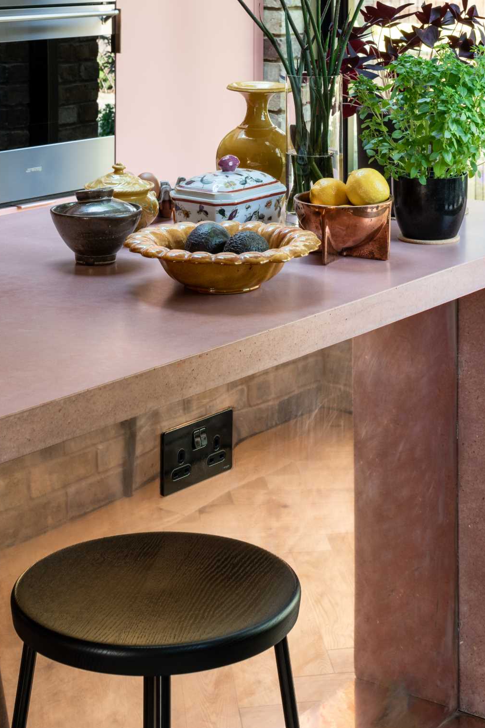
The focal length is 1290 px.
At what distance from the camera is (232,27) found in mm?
4809

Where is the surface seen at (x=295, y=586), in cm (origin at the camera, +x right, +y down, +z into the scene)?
(6, 27, 156)

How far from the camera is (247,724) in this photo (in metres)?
2.08

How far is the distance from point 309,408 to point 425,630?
2.06 feet

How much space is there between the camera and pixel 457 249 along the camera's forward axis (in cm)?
213

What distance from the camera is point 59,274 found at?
1.96 m

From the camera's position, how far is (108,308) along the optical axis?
1772 mm

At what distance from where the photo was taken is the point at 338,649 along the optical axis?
7.62 feet

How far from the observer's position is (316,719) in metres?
2.30

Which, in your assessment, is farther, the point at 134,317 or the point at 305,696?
the point at 305,696

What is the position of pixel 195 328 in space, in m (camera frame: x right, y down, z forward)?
(-0.06, -0.05, 1.67)

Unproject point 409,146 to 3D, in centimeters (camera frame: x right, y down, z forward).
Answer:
(27, -36, 210)

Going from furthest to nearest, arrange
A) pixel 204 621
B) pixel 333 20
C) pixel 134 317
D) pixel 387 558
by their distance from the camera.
pixel 387 558
pixel 333 20
pixel 134 317
pixel 204 621

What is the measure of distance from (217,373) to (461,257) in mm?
640

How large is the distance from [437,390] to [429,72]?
71 centimetres

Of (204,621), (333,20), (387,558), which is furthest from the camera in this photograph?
(387,558)

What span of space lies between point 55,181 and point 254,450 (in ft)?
7.90

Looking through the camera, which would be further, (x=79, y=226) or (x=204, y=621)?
(x=79, y=226)

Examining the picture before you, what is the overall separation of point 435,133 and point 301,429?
1.78 ft

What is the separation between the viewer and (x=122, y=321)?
67.0 inches

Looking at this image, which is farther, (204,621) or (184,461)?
(184,461)

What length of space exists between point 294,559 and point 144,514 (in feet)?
1.35

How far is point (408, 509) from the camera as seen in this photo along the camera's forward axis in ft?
8.22
